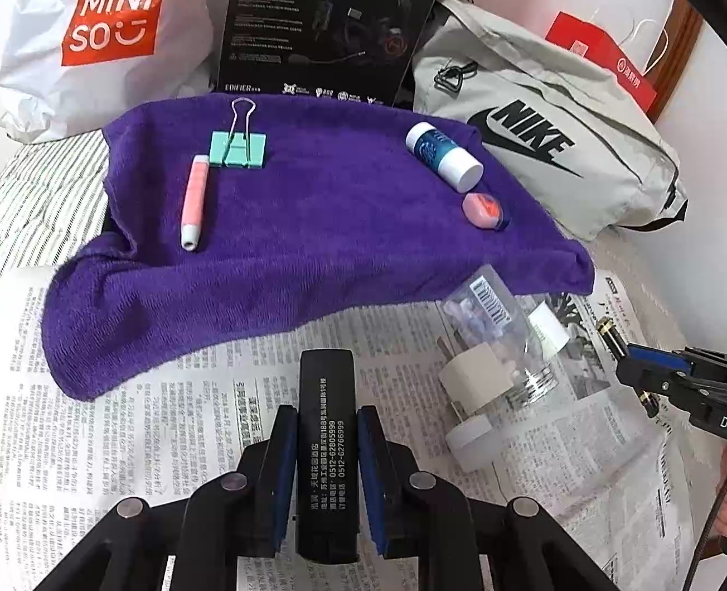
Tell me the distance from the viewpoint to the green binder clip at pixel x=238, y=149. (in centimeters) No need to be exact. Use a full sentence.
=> Relative to the camera, the green binder clip at pixel x=238, y=149 sits at a depth of 23 cm.
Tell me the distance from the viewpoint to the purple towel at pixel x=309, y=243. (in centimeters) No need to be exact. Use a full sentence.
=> Relative to the camera, the purple towel at pixel x=309, y=243 sits at a depth of 20 cm.
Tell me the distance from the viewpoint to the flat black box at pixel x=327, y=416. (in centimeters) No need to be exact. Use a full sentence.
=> Relative to the camera, the flat black box at pixel x=327, y=416 sits at a depth of 11 cm.
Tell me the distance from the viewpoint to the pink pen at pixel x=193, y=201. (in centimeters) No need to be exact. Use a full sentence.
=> Relative to the camera, the pink pen at pixel x=193, y=201 sits at a depth of 18 cm.
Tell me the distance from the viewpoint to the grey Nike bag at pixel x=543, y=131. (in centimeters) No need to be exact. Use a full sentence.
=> Relative to the camera, the grey Nike bag at pixel x=543, y=131 sits at a depth of 32 cm.
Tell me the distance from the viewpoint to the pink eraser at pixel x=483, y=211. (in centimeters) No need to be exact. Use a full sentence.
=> Relative to the camera, the pink eraser at pixel x=483, y=211 sits at a depth of 27 cm.
